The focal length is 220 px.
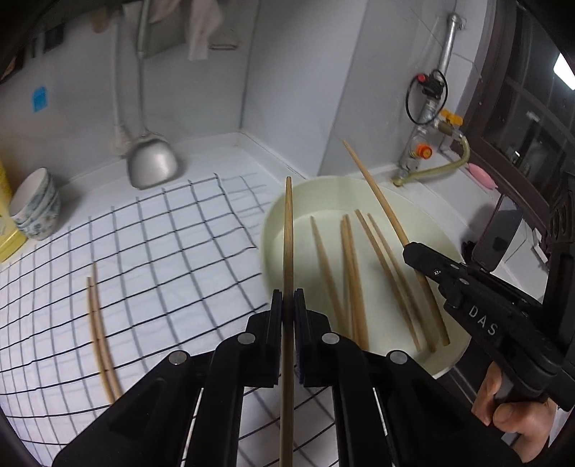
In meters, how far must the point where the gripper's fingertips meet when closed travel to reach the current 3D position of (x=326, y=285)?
0.13

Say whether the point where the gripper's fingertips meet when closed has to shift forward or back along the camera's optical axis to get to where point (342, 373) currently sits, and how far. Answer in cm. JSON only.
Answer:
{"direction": "back", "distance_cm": 7.1}

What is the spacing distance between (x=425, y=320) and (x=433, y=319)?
0.02 metres

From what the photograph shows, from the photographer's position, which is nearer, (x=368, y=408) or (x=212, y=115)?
(x=368, y=408)

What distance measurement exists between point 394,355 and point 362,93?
32.7cm

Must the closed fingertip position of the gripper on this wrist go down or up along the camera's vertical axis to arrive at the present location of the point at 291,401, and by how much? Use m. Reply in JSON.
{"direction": "down", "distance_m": 0.047}

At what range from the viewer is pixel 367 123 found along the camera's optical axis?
0.32 meters

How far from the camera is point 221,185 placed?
0.35 metres

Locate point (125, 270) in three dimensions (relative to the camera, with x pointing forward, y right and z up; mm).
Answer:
(227, -210, -40)

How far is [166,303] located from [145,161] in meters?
0.24

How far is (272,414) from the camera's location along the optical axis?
161 mm

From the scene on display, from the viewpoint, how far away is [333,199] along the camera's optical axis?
32.6 cm

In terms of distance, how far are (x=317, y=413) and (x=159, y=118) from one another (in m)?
0.52

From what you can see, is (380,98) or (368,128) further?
(368,128)

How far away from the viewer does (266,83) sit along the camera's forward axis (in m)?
0.34

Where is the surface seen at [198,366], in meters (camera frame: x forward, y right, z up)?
(0.067, -0.033, -0.047)

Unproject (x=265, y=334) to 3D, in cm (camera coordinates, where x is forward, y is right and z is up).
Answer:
(8.3, -0.9, -3.8)

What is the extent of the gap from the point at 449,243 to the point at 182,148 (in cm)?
52.6

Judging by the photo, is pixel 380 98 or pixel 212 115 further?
pixel 212 115

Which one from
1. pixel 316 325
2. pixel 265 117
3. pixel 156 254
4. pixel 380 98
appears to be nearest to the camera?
pixel 316 325

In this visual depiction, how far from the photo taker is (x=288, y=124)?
349 millimetres

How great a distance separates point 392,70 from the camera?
0.25 metres

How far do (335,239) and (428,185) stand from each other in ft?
1.18

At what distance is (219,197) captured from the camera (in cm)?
33.5

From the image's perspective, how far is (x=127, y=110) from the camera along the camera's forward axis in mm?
270

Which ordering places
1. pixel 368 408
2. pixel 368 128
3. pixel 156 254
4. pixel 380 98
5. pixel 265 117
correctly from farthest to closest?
pixel 265 117, pixel 368 128, pixel 380 98, pixel 156 254, pixel 368 408

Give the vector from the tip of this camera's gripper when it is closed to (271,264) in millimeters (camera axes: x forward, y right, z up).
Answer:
(117, -17, 7)
